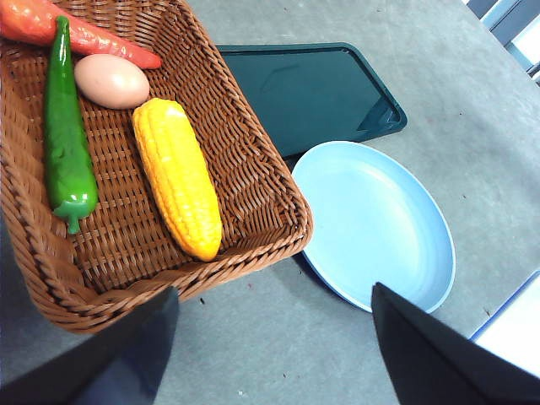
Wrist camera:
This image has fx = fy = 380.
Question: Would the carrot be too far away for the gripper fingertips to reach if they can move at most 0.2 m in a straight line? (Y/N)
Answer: Y.

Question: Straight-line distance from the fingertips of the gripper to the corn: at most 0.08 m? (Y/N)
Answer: N.

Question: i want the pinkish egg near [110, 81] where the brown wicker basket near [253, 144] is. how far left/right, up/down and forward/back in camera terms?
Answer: Right by 0.115 m, down by 0.048 m, forward by 0.020 m.

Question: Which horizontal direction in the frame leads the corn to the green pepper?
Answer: Left.

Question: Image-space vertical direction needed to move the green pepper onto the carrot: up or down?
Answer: Up.

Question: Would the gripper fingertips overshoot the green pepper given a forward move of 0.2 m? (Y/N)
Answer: Y.

